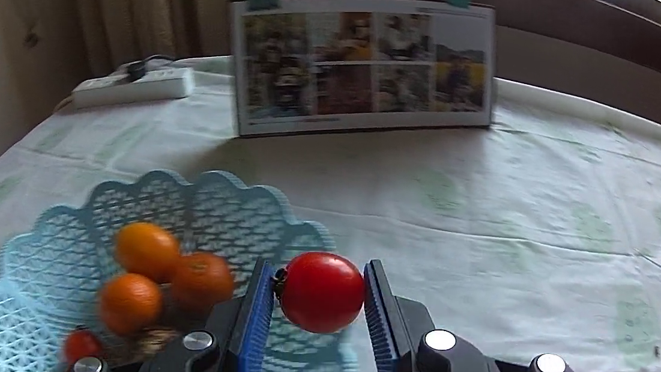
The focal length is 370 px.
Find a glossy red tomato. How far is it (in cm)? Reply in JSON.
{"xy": [323, 294], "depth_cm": 11.5}
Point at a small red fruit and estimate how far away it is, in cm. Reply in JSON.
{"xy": [83, 346], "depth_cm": 15.9}
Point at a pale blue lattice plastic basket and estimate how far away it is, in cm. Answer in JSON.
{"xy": [38, 363], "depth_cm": 15.1}
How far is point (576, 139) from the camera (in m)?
0.383
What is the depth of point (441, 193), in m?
0.305
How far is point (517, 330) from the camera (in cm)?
19.4
